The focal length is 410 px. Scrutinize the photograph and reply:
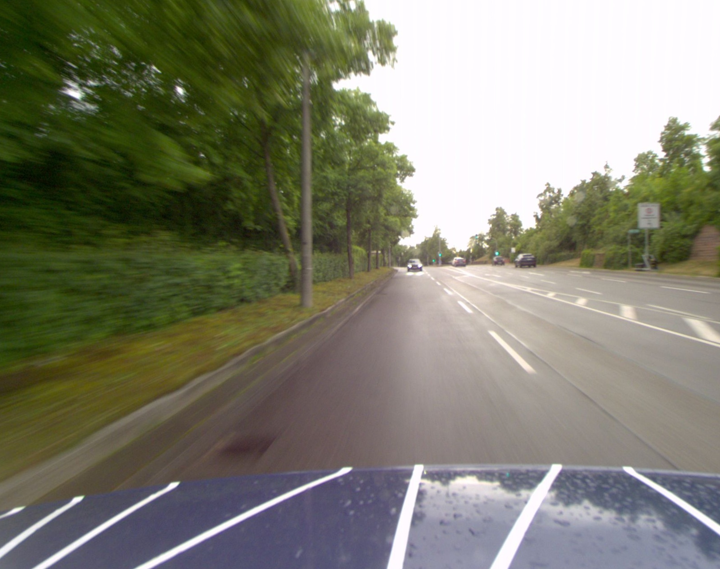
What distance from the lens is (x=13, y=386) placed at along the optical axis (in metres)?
4.47

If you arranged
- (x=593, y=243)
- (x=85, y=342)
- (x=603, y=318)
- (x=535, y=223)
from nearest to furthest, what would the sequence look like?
(x=85, y=342), (x=603, y=318), (x=593, y=243), (x=535, y=223)

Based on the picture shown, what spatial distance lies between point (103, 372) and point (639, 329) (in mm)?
9236

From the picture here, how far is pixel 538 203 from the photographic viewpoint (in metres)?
64.0

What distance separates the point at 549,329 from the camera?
859cm

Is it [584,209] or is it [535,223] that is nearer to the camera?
[584,209]

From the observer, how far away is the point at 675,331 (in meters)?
7.54

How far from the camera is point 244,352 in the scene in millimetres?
6398

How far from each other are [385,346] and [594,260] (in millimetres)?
31031

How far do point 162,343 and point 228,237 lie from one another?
1289cm

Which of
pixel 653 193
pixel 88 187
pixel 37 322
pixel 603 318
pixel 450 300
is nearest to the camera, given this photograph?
pixel 37 322

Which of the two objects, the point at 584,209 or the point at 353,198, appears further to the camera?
the point at 584,209

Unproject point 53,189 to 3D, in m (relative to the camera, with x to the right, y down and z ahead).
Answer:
(-7.69, -2.49, 11.72)

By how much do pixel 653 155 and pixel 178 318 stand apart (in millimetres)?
68602

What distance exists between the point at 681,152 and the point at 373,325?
5235 cm

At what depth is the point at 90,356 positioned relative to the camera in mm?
5606

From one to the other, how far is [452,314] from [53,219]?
32.3 ft

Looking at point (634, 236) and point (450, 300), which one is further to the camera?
point (634, 236)

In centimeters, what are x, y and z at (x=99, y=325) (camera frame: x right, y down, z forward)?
(-314, 49, 567)

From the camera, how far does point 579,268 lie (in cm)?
3379

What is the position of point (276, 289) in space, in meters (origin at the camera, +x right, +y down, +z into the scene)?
(-2.14, 0.11, 11.75)

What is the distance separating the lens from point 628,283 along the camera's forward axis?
1812 cm

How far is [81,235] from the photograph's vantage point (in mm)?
10858
